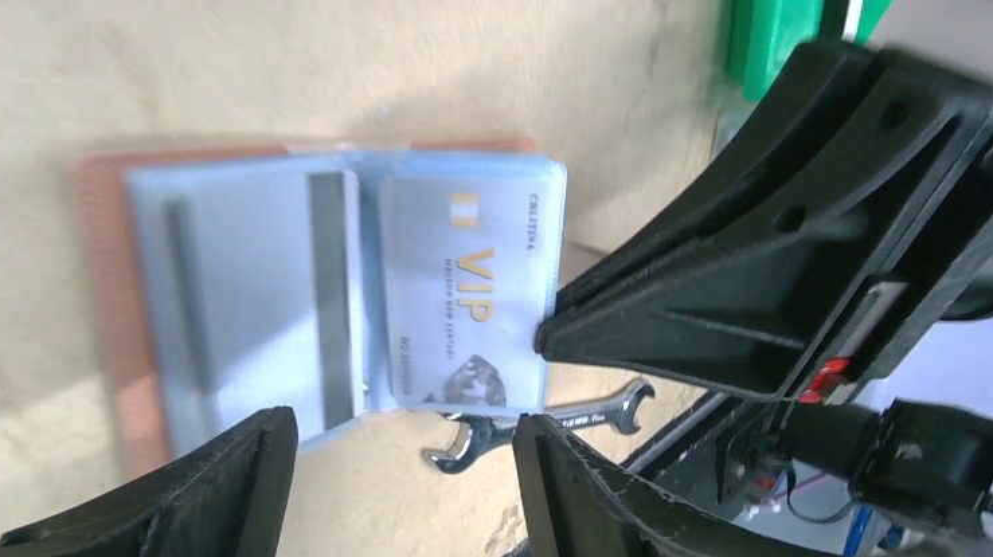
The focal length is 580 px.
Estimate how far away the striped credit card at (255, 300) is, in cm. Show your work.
True size: about 6.4 cm
Edge pixels: (150, 310), (361, 292)
Size in the image = sqrt((361 - 150)^2 + (310 - 292)^2) = 212 px
Distance from the camera = focal length * true size / size in the image = 580 * 6.4 / 212 = 17.5 cm
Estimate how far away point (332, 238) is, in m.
0.179
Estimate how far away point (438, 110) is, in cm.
20.6
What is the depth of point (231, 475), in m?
0.102
